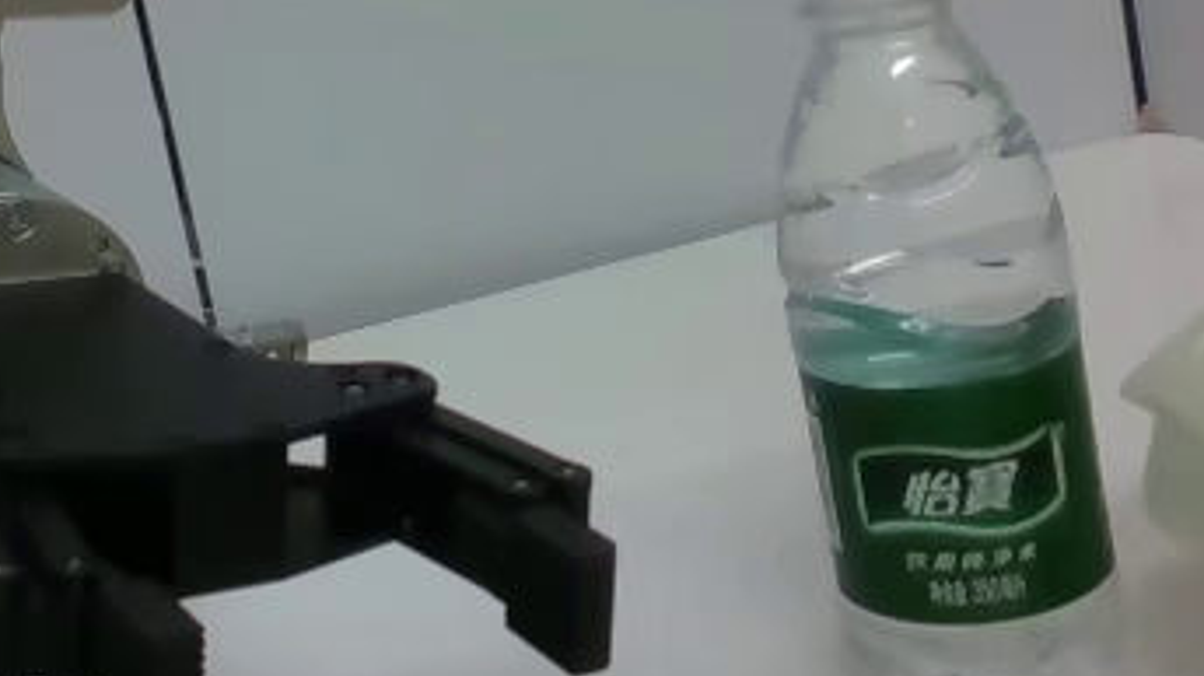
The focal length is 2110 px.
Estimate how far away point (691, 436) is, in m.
0.679
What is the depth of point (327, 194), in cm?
88.0
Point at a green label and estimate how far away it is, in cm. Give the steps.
Pixel: (960, 492)
Endpoints: (827, 511), (1097, 468)
Size in the image = √((1097 − 827)² + (511 − 468)²) = 273 px
Physical size ≈ 5.7 cm
Distance = focal length × physical size / size in the image = 2110 × 5.7 / 273 = 44.1 cm
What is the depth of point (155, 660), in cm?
30.8
